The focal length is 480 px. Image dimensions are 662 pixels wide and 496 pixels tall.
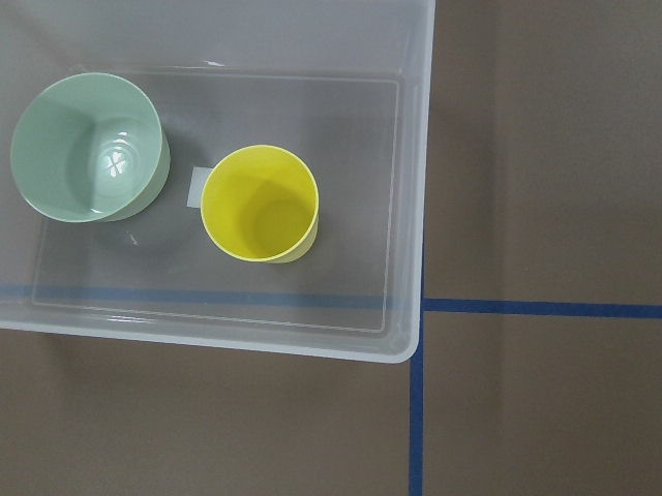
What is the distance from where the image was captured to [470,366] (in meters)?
0.362

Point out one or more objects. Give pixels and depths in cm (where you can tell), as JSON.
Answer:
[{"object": "cup", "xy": [261, 203], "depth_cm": 38.3}, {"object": "box", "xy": [413, 208]}, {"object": "bowl", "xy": [88, 146], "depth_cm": 41.6}]

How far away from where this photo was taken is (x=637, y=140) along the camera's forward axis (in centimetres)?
38.1

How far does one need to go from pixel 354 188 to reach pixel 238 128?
0.112m

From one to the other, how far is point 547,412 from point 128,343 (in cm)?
32.5

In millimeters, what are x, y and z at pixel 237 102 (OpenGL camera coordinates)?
(-81, 127, -412)

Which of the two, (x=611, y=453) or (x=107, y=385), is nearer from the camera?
(x=611, y=453)

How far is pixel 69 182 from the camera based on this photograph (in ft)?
1.351

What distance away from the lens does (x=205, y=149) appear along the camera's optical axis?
1.336 ft

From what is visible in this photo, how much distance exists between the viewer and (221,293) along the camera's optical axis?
1.264 feet

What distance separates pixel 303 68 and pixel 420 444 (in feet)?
1.041

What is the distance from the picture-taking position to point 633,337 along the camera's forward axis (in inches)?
14.06

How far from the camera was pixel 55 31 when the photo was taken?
0.385 meters

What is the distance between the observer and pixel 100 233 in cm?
40.1

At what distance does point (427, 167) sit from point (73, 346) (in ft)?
1.047

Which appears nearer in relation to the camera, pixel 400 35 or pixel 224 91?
pixel 400 35

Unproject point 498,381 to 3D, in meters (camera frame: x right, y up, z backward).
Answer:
(0.124, -0.098, -0.359)
